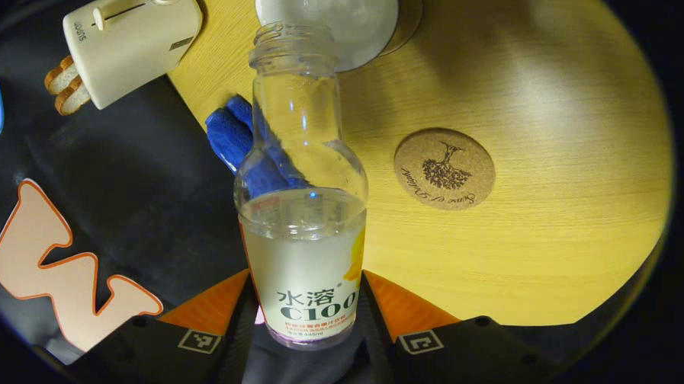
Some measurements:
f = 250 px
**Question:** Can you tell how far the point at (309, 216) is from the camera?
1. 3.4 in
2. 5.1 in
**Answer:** 1

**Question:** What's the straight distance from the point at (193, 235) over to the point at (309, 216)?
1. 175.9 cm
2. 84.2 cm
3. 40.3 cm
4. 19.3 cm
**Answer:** 3

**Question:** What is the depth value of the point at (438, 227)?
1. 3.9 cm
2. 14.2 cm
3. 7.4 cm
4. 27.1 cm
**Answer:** 4

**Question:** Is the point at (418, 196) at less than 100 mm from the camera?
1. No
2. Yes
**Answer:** 1

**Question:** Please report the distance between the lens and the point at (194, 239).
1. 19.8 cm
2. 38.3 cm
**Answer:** 2

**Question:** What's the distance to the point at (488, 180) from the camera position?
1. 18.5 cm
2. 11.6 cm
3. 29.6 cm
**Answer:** 1

